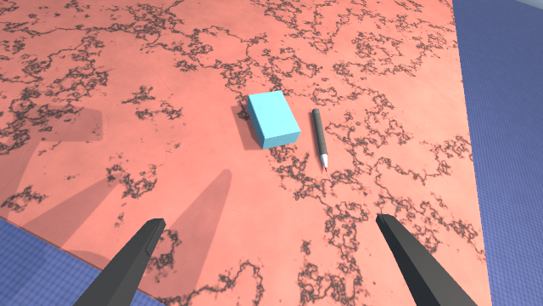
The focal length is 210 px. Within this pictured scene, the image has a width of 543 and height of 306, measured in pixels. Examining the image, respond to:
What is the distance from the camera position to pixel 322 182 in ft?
0.83

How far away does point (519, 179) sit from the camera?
1.38 metres

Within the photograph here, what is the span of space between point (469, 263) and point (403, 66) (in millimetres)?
331

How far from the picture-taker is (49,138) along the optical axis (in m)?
0.23

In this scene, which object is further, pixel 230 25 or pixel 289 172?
pixel 230 25

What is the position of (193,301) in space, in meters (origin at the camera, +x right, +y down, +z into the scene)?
(-0.067, 0.127, 0.180)

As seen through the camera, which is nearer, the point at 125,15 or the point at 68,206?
the point at 68,206

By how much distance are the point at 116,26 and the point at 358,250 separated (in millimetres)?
475

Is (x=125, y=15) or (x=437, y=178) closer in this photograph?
(x=437, y=178)

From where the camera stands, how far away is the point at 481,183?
1326 millimetres

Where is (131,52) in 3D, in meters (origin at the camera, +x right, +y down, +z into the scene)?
(-0.211, -0.152, 0.318)

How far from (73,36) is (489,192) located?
195.8 centimetres

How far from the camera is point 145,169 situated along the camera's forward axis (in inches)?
9.10

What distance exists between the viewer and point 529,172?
1.43m

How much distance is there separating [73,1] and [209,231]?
0.46 meters

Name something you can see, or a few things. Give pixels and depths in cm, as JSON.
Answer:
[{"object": "pen", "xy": [320, 137], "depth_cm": 27.5}, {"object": "box", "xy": [272, 119], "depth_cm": 25.8}]

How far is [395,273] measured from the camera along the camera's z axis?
0.21 m

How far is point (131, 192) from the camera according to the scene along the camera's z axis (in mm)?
217
